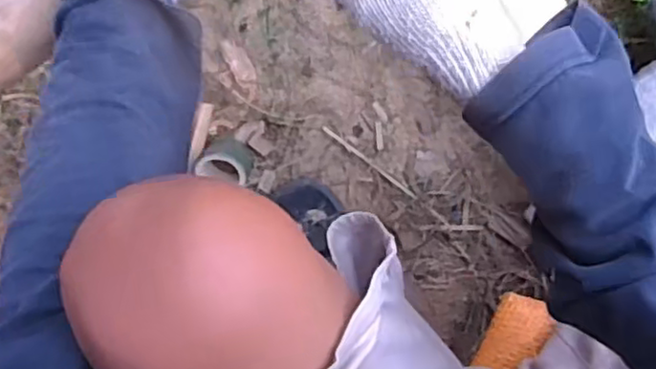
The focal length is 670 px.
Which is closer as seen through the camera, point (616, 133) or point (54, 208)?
point (616, 133)

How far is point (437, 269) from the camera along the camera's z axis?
75.8cm

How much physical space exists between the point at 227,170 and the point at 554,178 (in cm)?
45.8

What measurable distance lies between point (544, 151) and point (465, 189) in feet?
1.28

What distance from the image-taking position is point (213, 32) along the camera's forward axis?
0.76 m

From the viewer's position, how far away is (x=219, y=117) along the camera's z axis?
782 millimetres

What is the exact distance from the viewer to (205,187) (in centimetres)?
30.5

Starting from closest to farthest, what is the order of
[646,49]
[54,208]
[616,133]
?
[616,133] → [54,208] → [646,49]

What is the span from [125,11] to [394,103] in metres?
0.35

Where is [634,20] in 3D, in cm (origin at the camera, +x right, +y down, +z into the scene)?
(33.0, -17.7, 67.8)

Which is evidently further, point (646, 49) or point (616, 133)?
point (646, 49)

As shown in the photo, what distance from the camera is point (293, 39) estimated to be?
0.74 meters

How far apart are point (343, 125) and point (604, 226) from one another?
43.5cm

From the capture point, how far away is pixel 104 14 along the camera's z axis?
450mm

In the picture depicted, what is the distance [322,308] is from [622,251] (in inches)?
6.48

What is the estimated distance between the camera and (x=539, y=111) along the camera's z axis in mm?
345

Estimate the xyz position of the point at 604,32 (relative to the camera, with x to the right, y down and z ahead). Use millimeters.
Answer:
(164, -91, 376)

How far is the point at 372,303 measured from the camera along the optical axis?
13.83 inches

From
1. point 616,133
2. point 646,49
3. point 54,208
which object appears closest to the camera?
point 616,133

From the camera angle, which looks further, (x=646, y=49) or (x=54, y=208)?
(x=646, y=49)

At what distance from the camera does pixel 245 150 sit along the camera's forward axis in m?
0.77

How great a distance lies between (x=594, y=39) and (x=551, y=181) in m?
0.09

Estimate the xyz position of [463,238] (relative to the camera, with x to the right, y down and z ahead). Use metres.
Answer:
(0.157, 0.062, 0.746)
